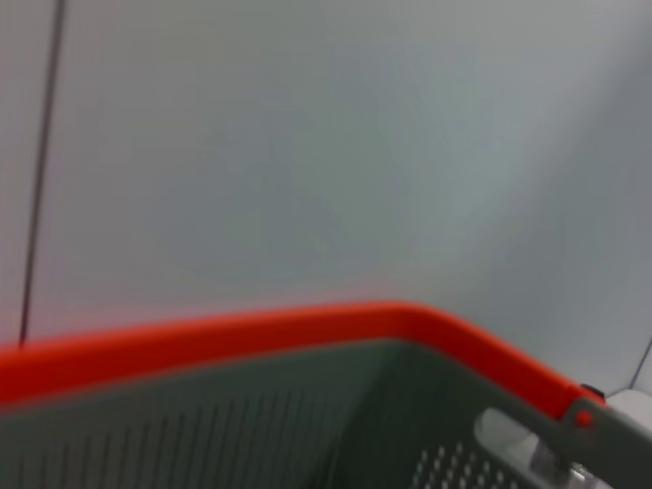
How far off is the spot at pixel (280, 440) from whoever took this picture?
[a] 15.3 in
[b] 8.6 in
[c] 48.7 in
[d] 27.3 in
a
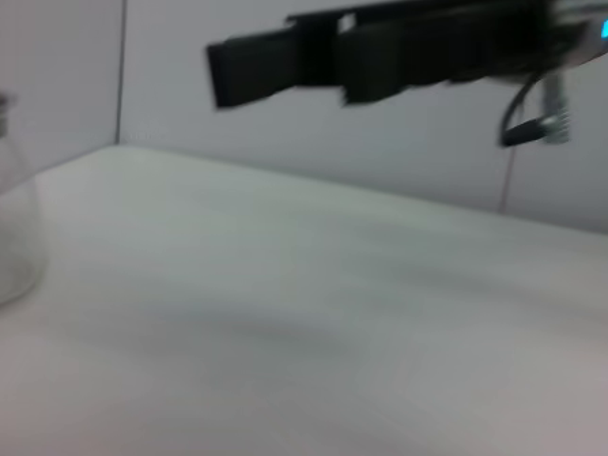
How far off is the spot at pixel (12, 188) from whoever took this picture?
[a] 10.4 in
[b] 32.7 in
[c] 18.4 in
c
